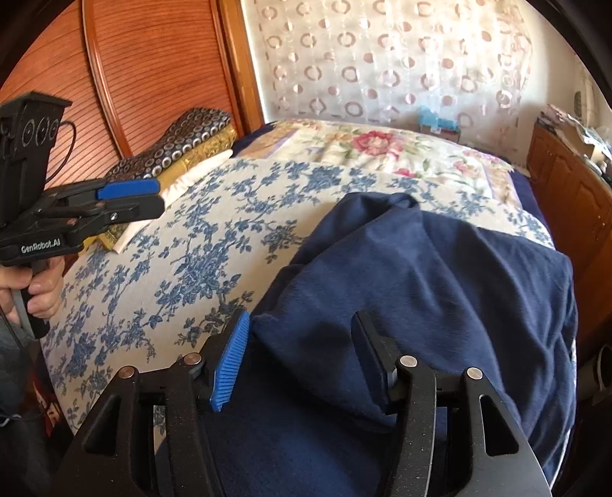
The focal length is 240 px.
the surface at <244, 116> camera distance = 1170 mm.
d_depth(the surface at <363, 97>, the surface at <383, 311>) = 1418 mm.
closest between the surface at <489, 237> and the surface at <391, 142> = The surface at <489, 237>.
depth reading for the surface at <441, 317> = 129 mm.
